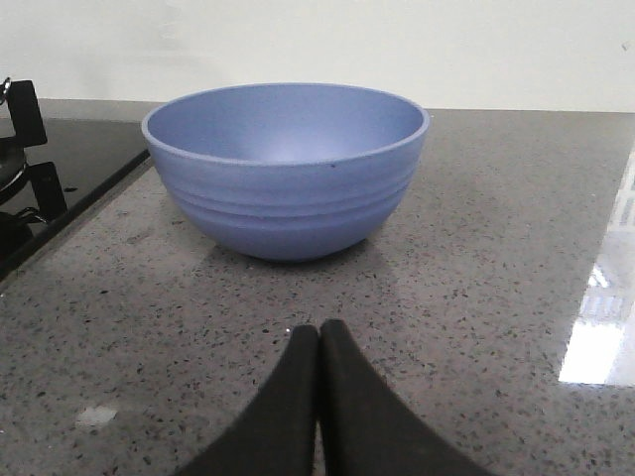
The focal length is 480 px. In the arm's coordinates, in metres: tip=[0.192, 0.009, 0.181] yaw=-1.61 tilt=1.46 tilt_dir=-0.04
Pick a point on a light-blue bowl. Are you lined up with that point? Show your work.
Light-blue bowl: pixel (286, 169)
Going straight down, the gripper lands: below the picture
Gap right in the picture ≈ -0.013 m
Gap up in the picture ≈ 0.097 m
Picture right, in the arm's axes = (cos(yaw), sin(yaw)) = (cos(-1.61), sin(-1.61)) = (-0.039, -0.999)
Picture up, in the arm's axes = (-sin(yaw), cos(yaw)) = (0.999, -0.039)
Move = gap right * picture right + gap up * picture up = -0.013 * (-0.039, -0.999) + 0.097 * (0.999, -0.039) = (0.097, 0.009) m
Target = tip + move = (0.192, 0.009) + (0.097, 0.009) = (0.289, 0.018) m
Length of the move = sqrt(0.097^2 + 0.009^2) = 0.097 m
Lined up (within 0.02 m)? 0.097 >= 0.02, so no
